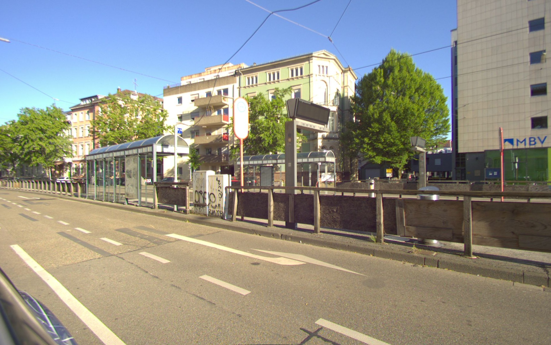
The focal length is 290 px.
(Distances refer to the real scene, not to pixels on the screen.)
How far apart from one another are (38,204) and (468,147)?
131 ft

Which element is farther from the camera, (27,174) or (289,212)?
(27,174)

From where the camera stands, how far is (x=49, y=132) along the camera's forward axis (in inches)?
2110

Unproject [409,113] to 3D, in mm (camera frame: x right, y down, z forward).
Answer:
(13446, -5527, 27872)

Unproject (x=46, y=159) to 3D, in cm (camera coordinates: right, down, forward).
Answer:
(-4329, -233, 5516)

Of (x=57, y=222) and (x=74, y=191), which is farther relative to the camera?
(x=74, y=191)

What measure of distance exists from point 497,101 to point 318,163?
25.2m

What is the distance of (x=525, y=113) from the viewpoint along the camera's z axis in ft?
98.1

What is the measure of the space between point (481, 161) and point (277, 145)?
2342 cm

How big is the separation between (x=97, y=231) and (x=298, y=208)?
558 cm

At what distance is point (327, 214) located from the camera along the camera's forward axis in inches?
250

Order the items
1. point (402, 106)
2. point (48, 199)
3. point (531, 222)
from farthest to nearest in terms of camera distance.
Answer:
point (402, 106), point (48, 199), point (531, 222)

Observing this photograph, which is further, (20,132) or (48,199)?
(20,132)

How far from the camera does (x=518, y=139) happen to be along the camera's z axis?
2714 cm

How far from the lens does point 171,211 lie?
34.9 ft

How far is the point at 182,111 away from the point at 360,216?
145 ft

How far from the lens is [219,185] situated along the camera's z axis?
8773 millimetres

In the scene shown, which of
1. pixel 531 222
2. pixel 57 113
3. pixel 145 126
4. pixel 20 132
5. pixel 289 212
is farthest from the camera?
pixel 57 113

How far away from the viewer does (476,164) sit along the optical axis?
108 ft

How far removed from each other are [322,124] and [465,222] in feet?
14.9

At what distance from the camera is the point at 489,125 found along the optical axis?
1254 inches

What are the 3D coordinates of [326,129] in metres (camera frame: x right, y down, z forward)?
(1.57, -1.17, 8.19)

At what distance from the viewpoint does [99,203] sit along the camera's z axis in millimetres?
14132
